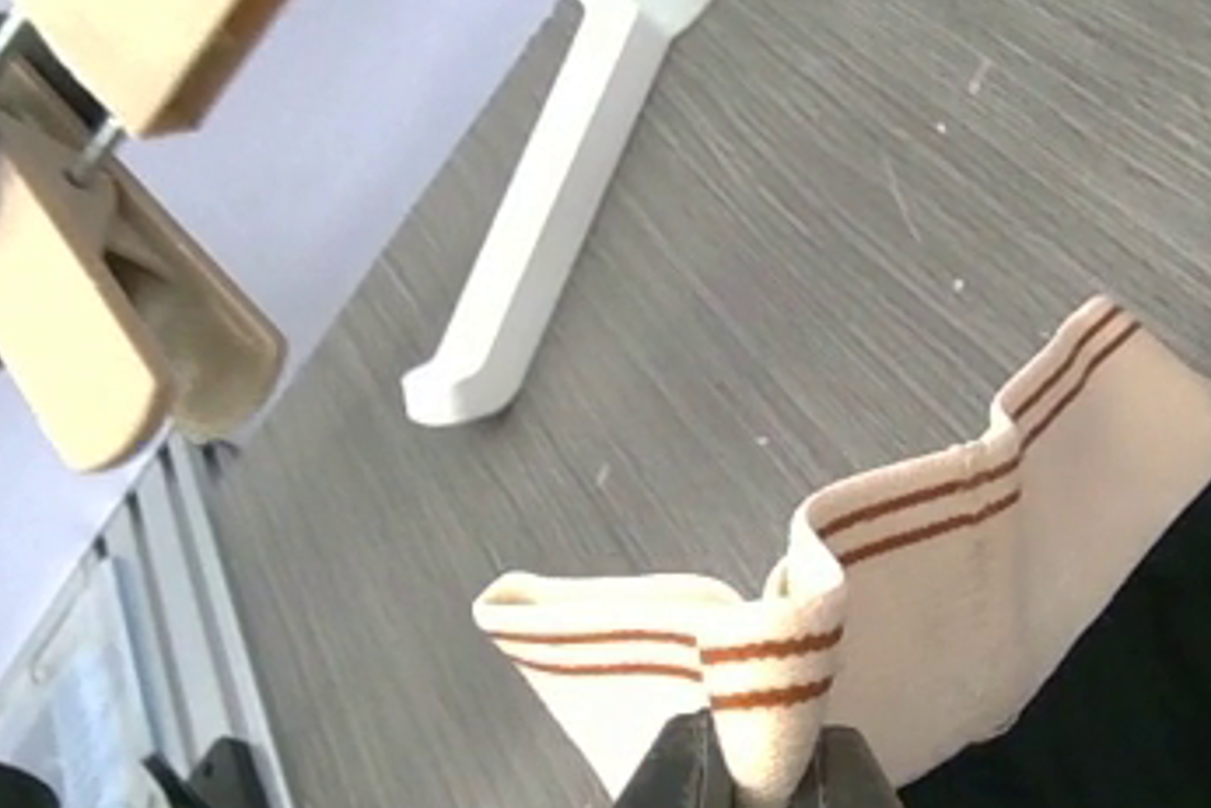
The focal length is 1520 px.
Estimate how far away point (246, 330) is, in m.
0.201
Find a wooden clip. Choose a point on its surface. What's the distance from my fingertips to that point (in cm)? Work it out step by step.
Where the fingertips would meet: at (759, 755), depth ~ 14.9 cm
Wooden clip: at (134, 341), depth ~ 18.2 cm
Ahead = object depth - fingertip depth = 18.2 - 14.9 = 3.3 cm
Right of the fingertips ~ -7.6 cm
Down from the fingertips ~ -4.6 cm
Distance = sqrt(ahead**2 + right**2 + down**2) = sqrt(3.3**2 + (-7.6)**2 + (-4.6)**2) = 9.5 cm
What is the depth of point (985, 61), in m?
0.428
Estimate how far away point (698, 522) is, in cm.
44.5
